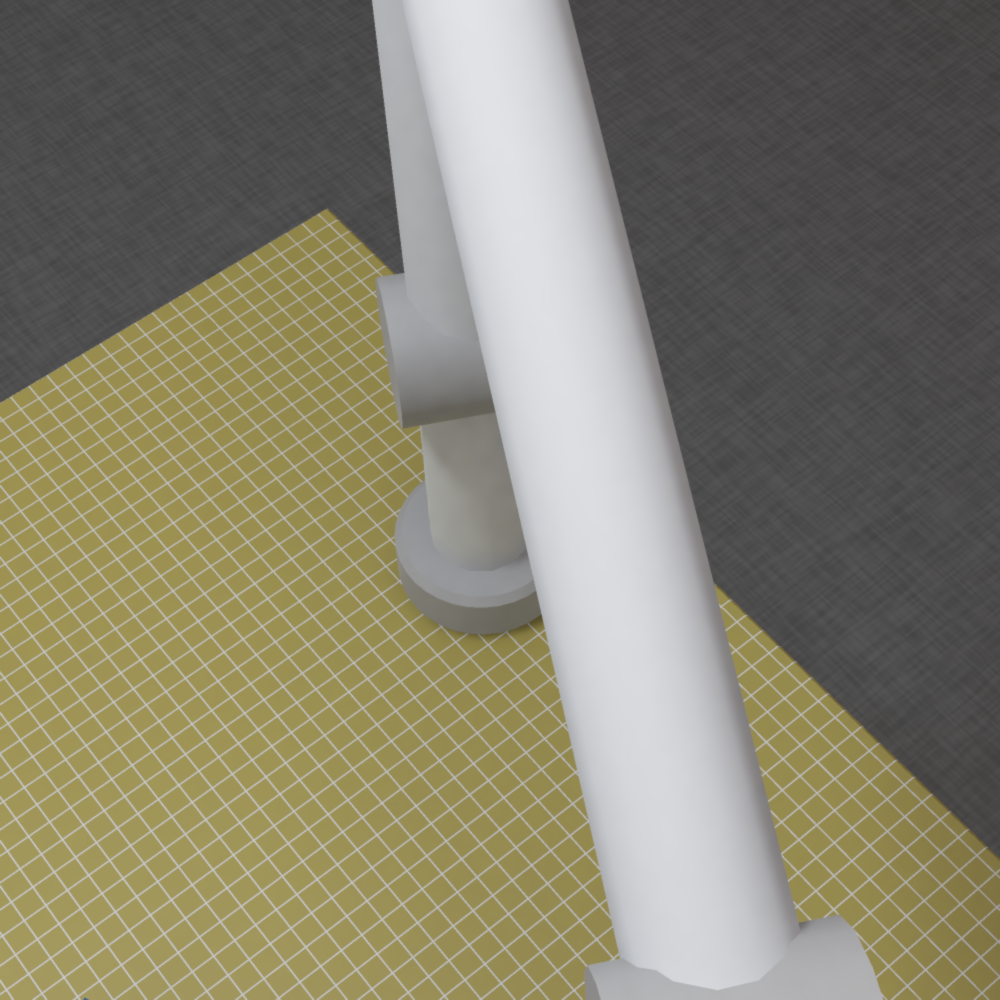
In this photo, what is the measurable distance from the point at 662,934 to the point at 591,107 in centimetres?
25.2

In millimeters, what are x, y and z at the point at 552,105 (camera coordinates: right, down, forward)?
(16, -120, 574)

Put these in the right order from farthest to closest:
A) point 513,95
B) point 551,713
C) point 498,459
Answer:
point 551,713 > point 498,459 > point 513,95

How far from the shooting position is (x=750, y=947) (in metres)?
0.517

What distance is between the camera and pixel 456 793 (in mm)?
924

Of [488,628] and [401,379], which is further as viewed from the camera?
[488,628]

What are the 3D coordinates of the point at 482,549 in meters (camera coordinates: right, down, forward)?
(-0.009, 0.025, 0.937)

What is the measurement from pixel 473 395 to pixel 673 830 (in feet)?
1.082

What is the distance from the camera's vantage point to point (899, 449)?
6.509ft

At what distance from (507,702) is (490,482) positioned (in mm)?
127

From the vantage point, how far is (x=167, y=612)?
0.985 meters

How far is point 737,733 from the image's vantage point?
53.8 centimetres

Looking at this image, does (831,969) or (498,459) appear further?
(498,459)

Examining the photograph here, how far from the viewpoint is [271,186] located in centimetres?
221.4

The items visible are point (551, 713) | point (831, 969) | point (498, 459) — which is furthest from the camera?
point (551, 713)

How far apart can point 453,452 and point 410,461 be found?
0.167m

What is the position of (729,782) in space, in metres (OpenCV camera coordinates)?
(0.065, 0.080, 0.530)

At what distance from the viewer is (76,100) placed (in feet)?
7.549

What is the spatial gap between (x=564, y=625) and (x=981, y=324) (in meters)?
1.628

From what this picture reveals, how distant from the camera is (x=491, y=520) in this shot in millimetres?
915

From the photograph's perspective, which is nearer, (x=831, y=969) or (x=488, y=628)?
(x=831, y=969)

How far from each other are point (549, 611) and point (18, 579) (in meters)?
0.519

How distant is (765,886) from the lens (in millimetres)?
525
